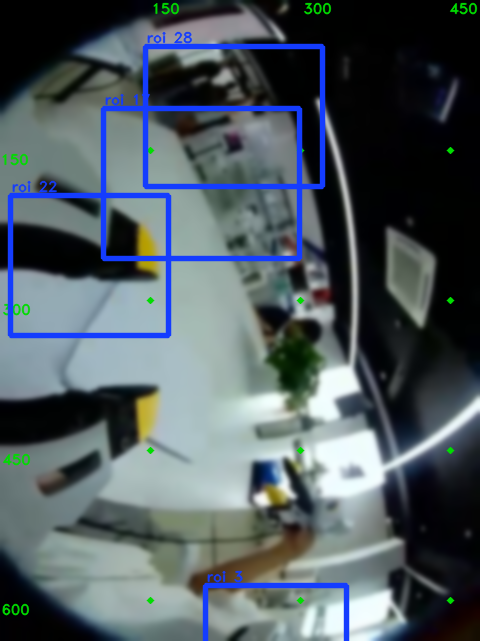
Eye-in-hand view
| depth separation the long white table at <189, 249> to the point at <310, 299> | 5.55 m |
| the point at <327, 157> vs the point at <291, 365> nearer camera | The point at <291, 365> |
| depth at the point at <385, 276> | 3.07 m |
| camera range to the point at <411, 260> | 1.75 m |
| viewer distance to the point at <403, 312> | 2.82 m |
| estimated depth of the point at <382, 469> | 3.56 m |
